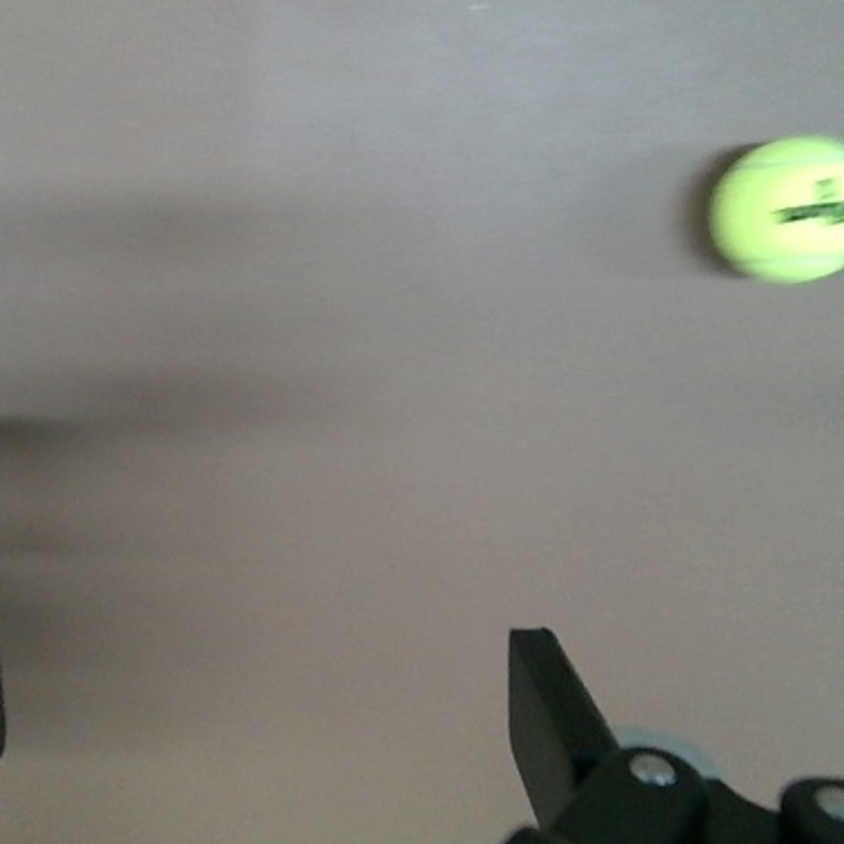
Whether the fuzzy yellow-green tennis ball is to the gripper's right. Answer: yes
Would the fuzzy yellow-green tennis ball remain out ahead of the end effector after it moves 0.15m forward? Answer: yes
